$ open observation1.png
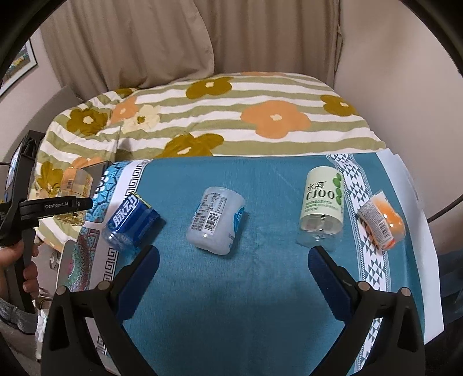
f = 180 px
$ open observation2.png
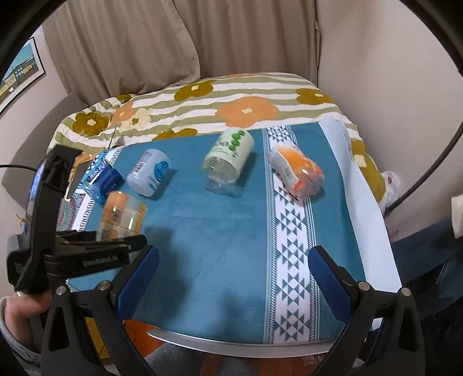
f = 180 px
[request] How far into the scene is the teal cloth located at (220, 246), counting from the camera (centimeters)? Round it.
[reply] 25 cm.
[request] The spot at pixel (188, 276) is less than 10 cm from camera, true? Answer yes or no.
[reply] No.
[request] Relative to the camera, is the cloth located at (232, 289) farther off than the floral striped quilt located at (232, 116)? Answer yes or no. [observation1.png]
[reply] No.
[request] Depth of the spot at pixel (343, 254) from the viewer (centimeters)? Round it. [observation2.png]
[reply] 21 cm.
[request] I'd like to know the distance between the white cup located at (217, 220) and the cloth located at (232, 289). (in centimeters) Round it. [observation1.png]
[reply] 10 cm.
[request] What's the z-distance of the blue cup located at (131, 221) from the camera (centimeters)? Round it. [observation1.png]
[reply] 22 cm.
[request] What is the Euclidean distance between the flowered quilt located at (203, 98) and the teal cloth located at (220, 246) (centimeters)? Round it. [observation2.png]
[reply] 90 cm.
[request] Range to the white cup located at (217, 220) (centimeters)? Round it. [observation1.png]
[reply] 21 cm.
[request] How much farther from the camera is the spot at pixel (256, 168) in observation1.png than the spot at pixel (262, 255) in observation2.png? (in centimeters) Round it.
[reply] 9 cm.
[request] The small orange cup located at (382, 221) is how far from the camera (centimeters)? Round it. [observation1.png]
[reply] 19 cm.
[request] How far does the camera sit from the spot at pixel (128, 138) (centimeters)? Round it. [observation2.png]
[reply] 82 cm.
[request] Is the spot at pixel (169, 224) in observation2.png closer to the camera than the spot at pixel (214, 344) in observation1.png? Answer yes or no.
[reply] No.
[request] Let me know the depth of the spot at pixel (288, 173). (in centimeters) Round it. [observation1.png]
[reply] 31 cm.
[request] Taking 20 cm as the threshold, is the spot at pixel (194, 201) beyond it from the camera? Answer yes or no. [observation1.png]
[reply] Yes.
